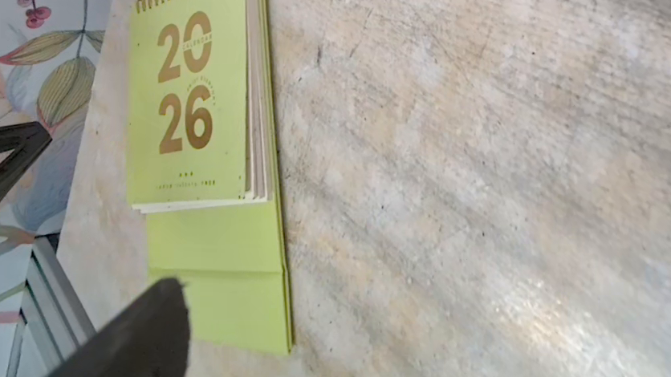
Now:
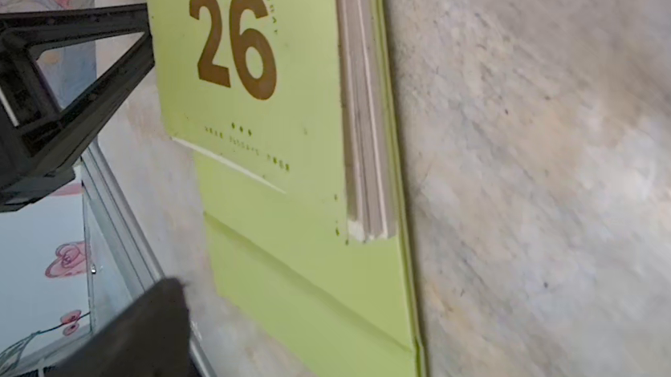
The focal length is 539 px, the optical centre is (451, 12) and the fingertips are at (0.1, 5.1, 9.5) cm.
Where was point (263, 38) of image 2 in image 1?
[206, 111]
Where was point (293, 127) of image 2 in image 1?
[219, 154]
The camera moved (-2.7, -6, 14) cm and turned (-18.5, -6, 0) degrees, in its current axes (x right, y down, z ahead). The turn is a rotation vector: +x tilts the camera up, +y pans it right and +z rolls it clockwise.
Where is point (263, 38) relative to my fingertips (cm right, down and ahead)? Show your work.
Same point in image 1: (206, 111)
Lens distortion: small, but non-square pixels can throw off triangulation
Depth by eye ≈ 17.2 cm
Right of the camera = (x - centre x) × depth / focal length = (263 - 451) × 17.2 / 539 = -6.0 cm
Down from the camera = (y - centre y) × depth / focal length = (38 - 12) × 17.2 / 539 = 0.8 cm
Offset = (right, down, depth) - fingertips = (-6.0, 0.8, 17.2) - (0.1, 5.1, 9.5) = (-6.1, -4.3, 7.7) cm
Between the fingers? no
